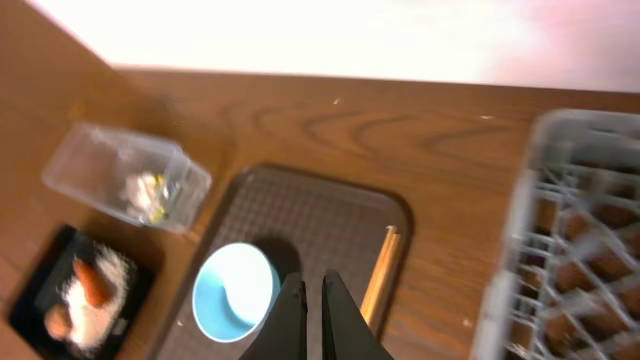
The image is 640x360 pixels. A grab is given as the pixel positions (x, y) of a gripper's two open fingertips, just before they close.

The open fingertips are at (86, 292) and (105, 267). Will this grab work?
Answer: Yes

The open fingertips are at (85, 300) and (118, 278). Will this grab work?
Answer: Yes

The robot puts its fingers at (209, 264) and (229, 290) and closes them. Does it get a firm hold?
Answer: Yes

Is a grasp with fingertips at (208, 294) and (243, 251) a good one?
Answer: No

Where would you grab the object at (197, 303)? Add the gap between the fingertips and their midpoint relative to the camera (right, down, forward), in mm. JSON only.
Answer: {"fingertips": [[249, 283], [269, 241]], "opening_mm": 62, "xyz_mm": [-79, 114, 445]}

